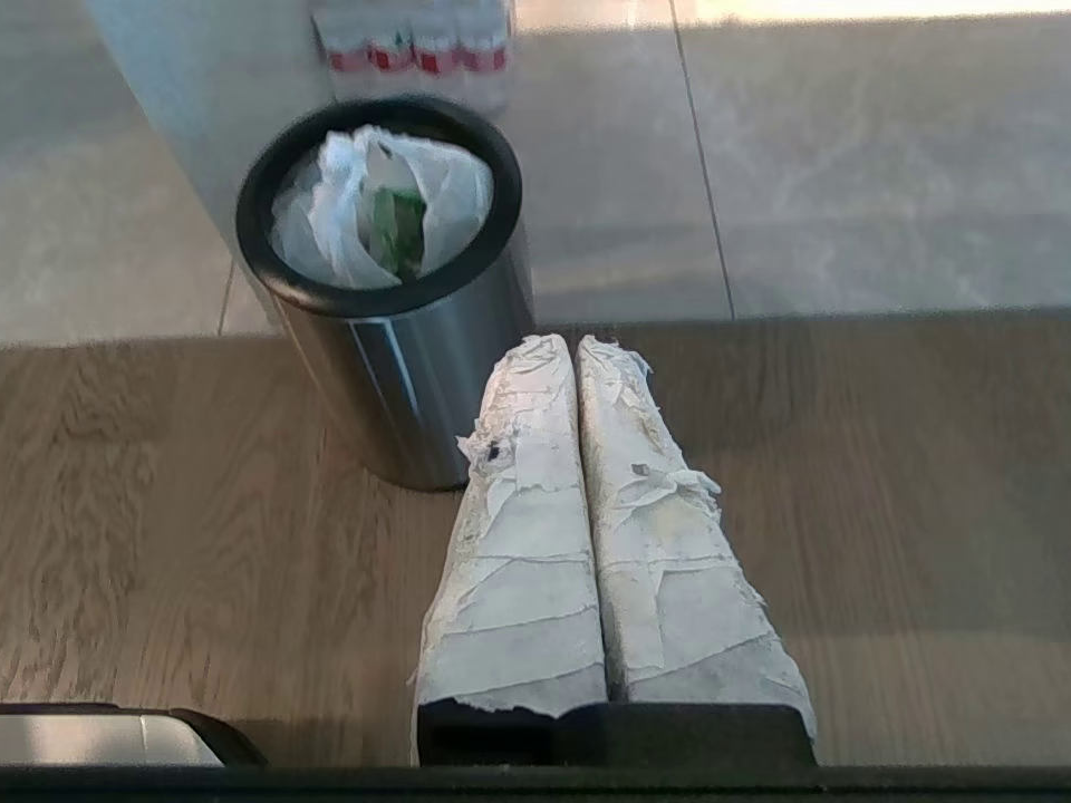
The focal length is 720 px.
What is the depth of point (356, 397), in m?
0.60
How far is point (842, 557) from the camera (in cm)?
72.5
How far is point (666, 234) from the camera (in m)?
0.92
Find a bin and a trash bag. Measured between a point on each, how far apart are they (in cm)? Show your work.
Bin: pixel (403, 344), depth ≈ 51.9 cm
Trash bag: pixel (378, 213), depth ≈ 54.1 cm
Gap in the image plane ≈ 10.3 cm
Depth gap = 54.1 - 51.9 = 2.2 cm
Distance = √(gap in the image plane² + depth gap²) = √(10.3² + 2.2²) = 10.5 cm
